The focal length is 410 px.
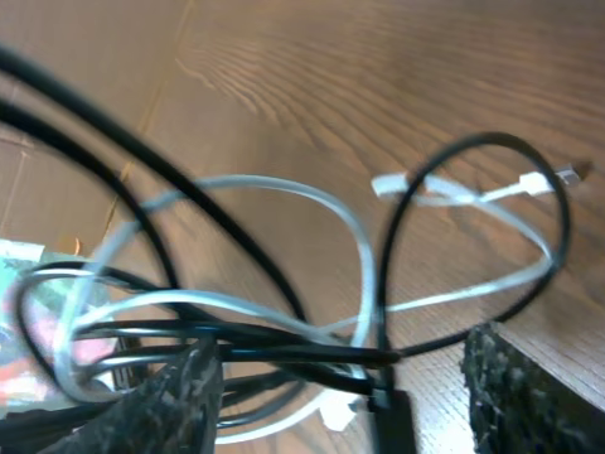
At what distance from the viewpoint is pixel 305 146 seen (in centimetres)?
39.9

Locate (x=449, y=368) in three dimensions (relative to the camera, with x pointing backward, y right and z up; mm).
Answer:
(-234, 86, -83)

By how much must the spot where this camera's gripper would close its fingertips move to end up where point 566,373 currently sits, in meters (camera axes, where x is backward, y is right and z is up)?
(-0.091, 0.120, -0.036)

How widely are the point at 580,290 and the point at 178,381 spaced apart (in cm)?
19.3

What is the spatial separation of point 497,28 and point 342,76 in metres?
0.151

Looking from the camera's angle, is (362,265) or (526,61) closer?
(526,61)

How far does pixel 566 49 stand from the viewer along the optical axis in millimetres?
217

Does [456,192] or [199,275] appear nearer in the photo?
[456,192]

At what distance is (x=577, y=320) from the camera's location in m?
0.187

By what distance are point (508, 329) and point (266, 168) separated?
11.99 inches

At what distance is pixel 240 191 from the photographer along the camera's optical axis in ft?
1.596

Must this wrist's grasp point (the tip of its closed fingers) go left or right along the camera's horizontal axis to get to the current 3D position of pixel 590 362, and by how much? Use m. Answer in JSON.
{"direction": "right", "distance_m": 0.127}

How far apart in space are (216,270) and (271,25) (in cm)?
31.1

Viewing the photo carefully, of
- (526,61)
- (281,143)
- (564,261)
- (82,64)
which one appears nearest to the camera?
(564,261)

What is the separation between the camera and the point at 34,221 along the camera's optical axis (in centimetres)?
87.1

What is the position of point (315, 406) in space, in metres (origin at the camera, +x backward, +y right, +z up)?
(-0.307, 0.011, -0.135)

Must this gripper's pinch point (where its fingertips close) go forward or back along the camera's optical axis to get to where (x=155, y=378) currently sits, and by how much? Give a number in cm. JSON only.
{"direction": "back", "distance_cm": 2.0}

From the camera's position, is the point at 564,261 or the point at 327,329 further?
the point at 327,329

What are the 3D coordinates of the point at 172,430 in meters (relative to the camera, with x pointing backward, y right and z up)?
(-0.077, -0.024, -0.037)

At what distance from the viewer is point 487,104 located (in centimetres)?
25.1

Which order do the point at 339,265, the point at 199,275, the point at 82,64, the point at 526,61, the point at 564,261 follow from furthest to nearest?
the point at 82,64 > the point at 199,275 > the point at 339,265 > the point at 526,61 > the point at 564,261

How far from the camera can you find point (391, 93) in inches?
12.62

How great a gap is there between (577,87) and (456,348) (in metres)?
0.160

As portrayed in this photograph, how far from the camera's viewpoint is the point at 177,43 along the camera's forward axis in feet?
2.730

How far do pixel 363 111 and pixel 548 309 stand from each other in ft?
0.701

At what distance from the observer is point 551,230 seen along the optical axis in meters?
0.205

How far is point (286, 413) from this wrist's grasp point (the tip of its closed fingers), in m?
0.272
